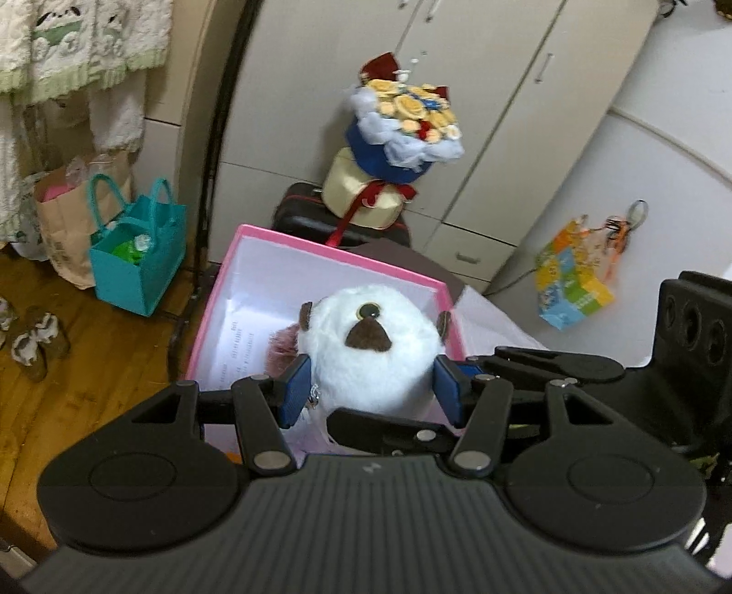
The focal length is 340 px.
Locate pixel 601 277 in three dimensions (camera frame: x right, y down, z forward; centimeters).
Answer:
(60.2, -1.4, 73.8)

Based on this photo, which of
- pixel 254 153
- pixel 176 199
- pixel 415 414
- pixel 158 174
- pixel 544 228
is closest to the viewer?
pixel 415 414

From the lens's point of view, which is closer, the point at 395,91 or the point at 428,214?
the point at 395,91

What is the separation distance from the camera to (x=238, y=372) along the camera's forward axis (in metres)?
0.29

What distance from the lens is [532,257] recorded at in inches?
44.96

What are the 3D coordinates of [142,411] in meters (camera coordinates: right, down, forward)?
(-0.060, 0.034, 0.071)

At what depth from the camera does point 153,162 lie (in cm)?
90.8

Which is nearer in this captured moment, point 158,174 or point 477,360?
point 477,360

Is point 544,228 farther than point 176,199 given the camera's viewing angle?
Yes

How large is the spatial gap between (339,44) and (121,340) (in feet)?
3.44

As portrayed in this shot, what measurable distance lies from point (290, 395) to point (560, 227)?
1.16 m

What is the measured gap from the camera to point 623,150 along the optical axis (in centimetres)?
78.6

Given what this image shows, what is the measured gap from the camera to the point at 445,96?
679 mm

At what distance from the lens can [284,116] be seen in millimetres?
788

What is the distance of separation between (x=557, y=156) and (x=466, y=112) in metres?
0.37

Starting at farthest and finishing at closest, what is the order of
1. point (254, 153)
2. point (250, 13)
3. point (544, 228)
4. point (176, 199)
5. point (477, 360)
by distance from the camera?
point (544, 228) > point (176, 199) > point (254, 153) > point (250, 13) > point (477, 360)

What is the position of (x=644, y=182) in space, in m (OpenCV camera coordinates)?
(0.775, -0.282, 0.700)

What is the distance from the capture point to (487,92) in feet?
2.59

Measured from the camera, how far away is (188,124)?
86.9 cm

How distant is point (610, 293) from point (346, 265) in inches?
29.99

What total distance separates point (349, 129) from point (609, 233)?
723 millimetres

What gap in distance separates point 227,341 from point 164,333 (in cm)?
82.5

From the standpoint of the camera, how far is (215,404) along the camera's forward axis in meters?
0.09
